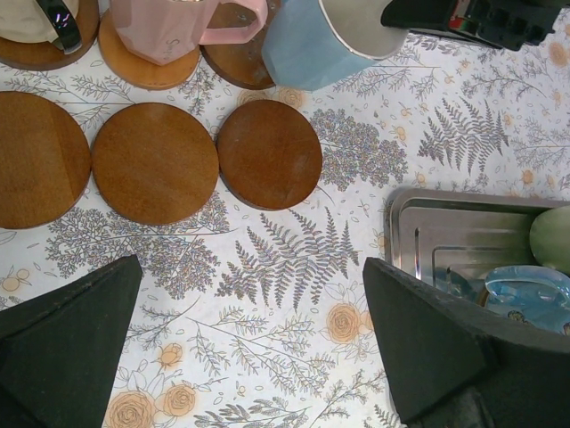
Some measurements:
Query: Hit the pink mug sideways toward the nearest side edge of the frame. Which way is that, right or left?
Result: Left
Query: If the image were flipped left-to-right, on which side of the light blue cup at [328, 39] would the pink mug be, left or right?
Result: Right
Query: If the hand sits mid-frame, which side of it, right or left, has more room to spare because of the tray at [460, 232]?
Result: Left
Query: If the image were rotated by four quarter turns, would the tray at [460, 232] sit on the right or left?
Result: Right
